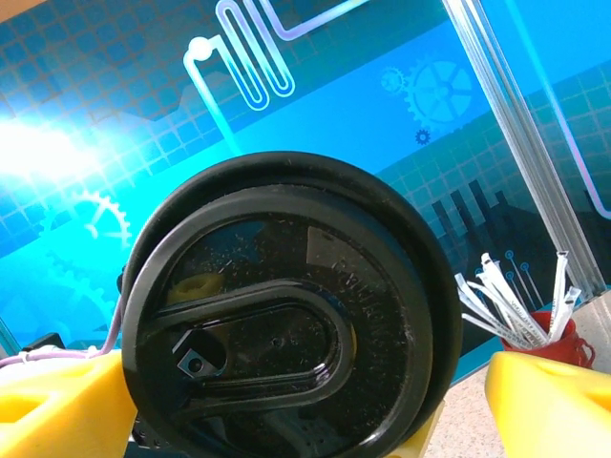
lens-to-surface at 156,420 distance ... 8.4 cm
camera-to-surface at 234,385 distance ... 8.8 cm
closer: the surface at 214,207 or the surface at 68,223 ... the surface at 214,207
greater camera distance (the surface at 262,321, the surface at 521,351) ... the surface at 521,351
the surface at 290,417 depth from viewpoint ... 8.7 cm
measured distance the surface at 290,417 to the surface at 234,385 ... 1.5 cm
